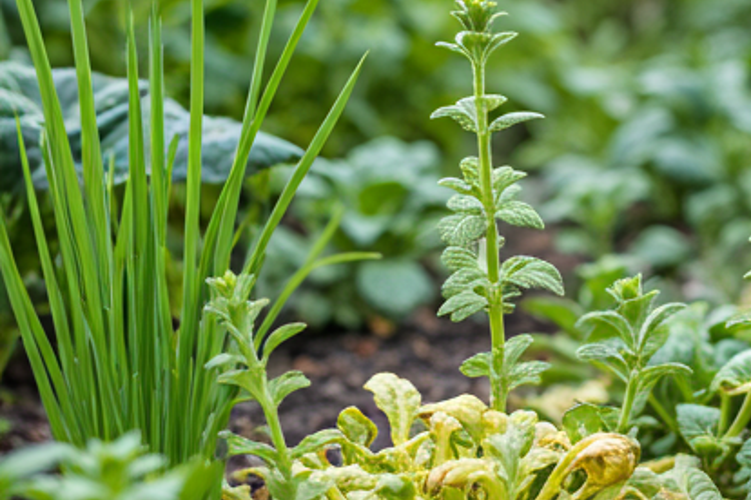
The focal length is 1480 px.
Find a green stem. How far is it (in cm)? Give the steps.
Position in the image: (492, 238)
Endpoints: (481, 60), (499, 408)
Size in pixels = sqrt((499 - 481)**2 + (408 - 60)**2) = 348 px
Physical size ~ 14.8 cm
Depth = focal length * physical size / size in pixels = 1480 * 14.8 / 348 = 62.9 cm
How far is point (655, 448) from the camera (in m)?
0.75
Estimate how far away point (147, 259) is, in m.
0.60
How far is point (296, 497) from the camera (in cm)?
58.7
